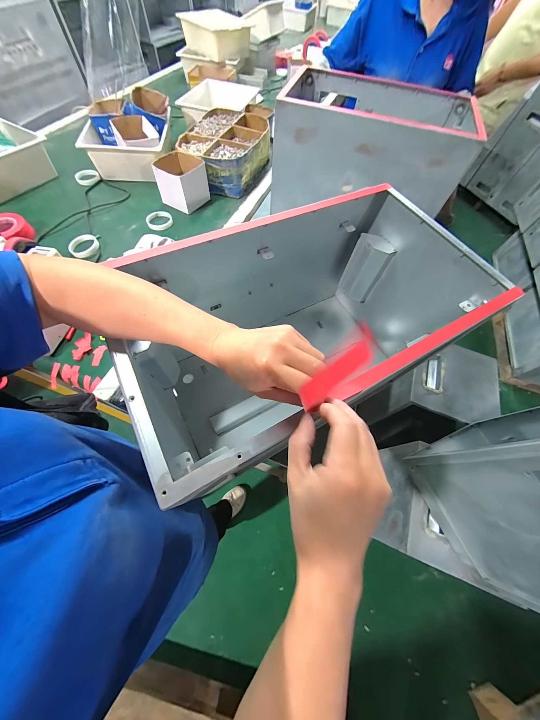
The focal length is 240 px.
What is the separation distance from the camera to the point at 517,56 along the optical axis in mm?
1140

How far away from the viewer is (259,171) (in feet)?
3.470

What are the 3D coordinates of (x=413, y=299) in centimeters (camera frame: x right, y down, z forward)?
(31.9, -13.6, 53.0)

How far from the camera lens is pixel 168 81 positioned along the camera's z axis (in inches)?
59.51

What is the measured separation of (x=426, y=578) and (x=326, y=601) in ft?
4.373

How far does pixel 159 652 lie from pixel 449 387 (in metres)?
1.468

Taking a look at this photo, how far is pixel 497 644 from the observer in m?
0.958

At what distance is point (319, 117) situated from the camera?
2.017 feet

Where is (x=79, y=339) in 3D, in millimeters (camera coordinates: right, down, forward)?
(-474, -51, 591)

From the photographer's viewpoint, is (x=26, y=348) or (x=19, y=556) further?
(x=26, y=348)

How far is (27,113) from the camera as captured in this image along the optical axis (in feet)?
3.640

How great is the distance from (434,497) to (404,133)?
3.156ft

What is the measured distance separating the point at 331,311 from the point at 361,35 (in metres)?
0.912

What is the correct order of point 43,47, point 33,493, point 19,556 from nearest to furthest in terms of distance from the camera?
1. point 19,556
2. point 33,493
3. point 43,47

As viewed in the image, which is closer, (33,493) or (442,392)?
(33,493)

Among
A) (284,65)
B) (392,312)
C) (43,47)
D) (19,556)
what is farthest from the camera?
(284,65)

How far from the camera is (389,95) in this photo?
0.749 meters

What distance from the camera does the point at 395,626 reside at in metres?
0.899

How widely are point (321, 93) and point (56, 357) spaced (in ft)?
3.701

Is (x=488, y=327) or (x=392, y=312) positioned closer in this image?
(x=392, y=312)

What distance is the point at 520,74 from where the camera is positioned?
1.187 m

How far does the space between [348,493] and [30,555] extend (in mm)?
203

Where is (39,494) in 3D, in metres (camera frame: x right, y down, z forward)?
(-0.167, 0.097, 0.172)
